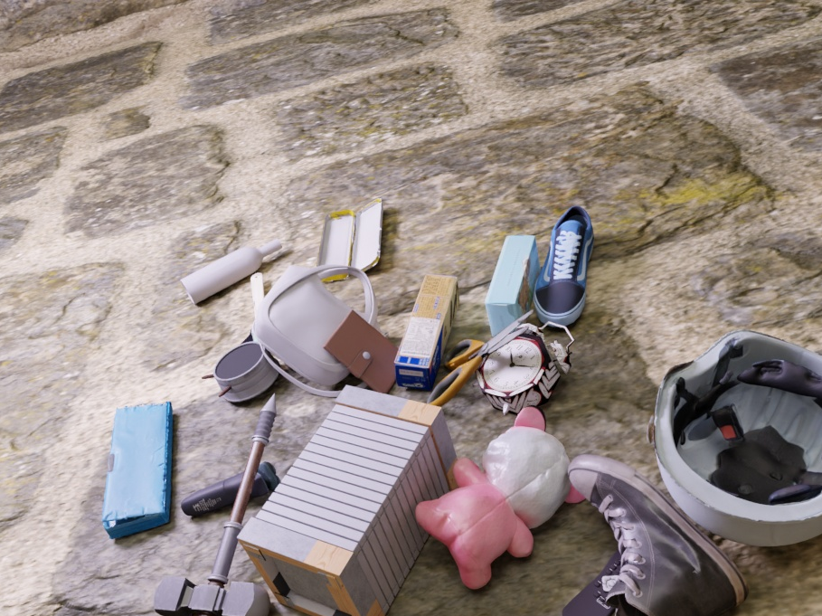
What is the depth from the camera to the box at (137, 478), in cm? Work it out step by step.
Edges: (137, 405), (135, 533)
Actual span across the line of sight ≈ 19.1 cm
Span in pixels = √((137 − 135)² + (533 − 405)²) = 128 px
Focal length ≈ 830 px
Depth = focal length × actual span / span in pixels = 830 × 19.1 / 128 = 123.9 cm
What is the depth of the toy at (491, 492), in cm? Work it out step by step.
Edges: (435, 538), (562, 443)
Actual span across the line of sight ≈ 19.2 cm
Span in pixels = √((562 − 435)² + (538 − 443)²) = 159 px
Depth = focal length × actual span / span in pixels = 830 × 19.2 / 159 = 100.2 cm
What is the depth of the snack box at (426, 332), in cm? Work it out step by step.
Edges: (446, 275), (409, 388)
Actual span across the line of sight ≈ 18.7 cm
Span in pixels = √((446 − 409)² + (388 − 275)²) = 119 px
Depth = focal length × actual span / span in pixels = 830 × 18.7 / 119 = 130.4 cm
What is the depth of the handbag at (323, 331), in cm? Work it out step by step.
Edges: (253, 340), (389, 340)
Actual span across the line of sight ≈ 21.8 cm
Span in pixels = 389 − 253 = 136 px
Depth = focal length × actual span / span in pixels = 830 × 21.8 / 136 = 133.0 cm
